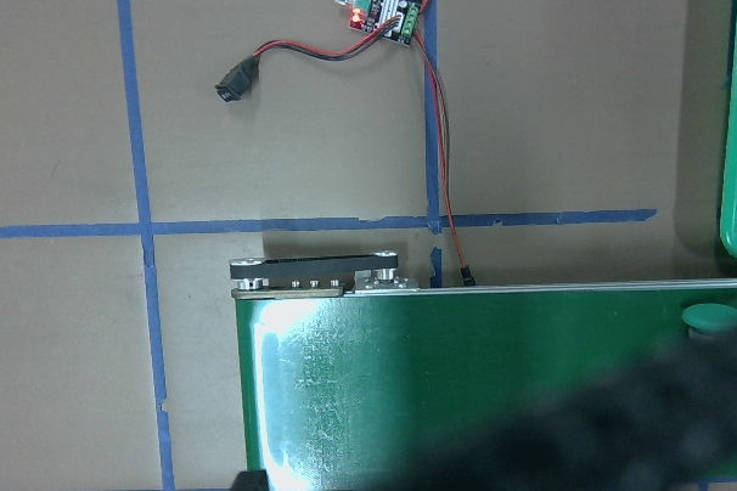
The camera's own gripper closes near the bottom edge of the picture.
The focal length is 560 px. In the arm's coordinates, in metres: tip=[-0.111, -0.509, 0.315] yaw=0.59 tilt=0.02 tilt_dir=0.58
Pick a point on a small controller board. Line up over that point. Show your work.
Small controller board: at (377, 3)
Spot straight below the gripper: (405, 318)
Error right in the image ≈ -0.015 m
Error up in the image ≈ 0.239 m
Image right, in the arm's axes = (cos(yaw), sin(yaw)) = (cos(0.59), sin(0.59)) = (0.831, 0.556)
Image up, in the arm's axes = (-sin(yaw), cos(yaw)) = (-0.556, 0.831)
Move = error right · image right + error up · image up = -0.015 · (0.831, 0.556) + 0.239 · (-0.556, 0.831) = (-0.145, 0.190) m
New position = tip + move = (-0.111, -0.509) + (-0.145, 0.190) = (-0.256, -0.319) m
Distance to move = √((-0.145)² + 0.190²) = 0.239 m
Lined up before moving (within 0.02 m)? 0.239 ≥ 0.02, so no
